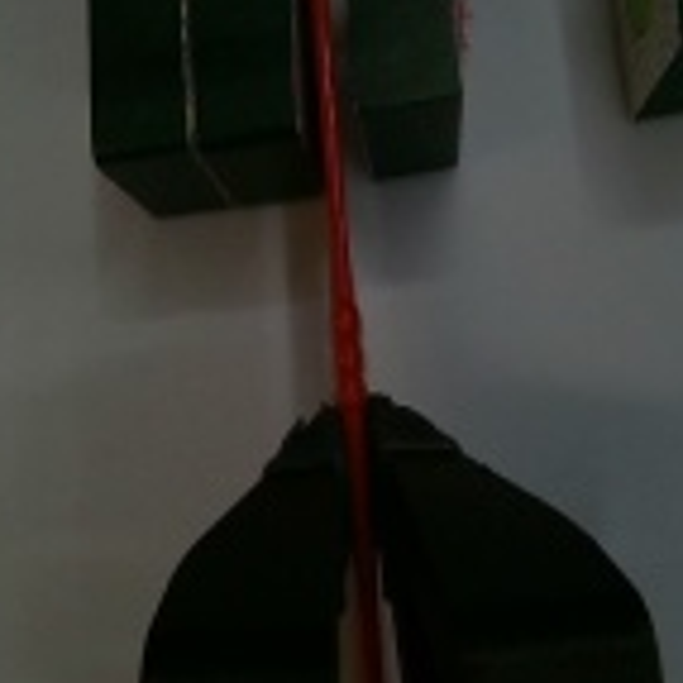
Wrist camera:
[request] Can you tell how far the spot at pixel column 217, row 589 is from the camera? A rough figure will do. Tell me briefly.
[reply] Estimated at 79 millimeters.
[request] what is distance of the spot at pixel column 355, row 441 to the camera
A rough figure will do. Tell me briefly.
[reply] Estimated at 120 millimeters.
[request] Out of the spot at pixel column 112, row 93 and the spot at pixel column 74, row 207, which one is the farther away? Tell me briefly.
[reply] My answer is the spot at pixel column 74, row 207.
[request] i need the depth for the spot at pixel column 575, row 31
A rough figure will do. Tell me briefly.
[reply] 163 millimeters.
[request] Let me know the depth of the spot at pixel column 671, row 589. A rough figure will do. Tell me briefly.
[reply] Roughly 151 millimeters.
[request] From the camera, how far is the spot at pixel column 54, row 260? A rough figure will do. Tell me briefly.
[reply] Close to 175 millimeters.
[request] Please give distance of the spot at pixel column 112, row 93 from the spot at pixel column 54, row 260. A rough figure will do. Tell me briefly.
[reply] I'd say 54 millimeters.
[request] Checking: how far is the spot at pixel column 575, row 31 from the spot at pixel column 217, row 589? A rough figure will do. Tell me briefly.
[reply] ~127 millimeters
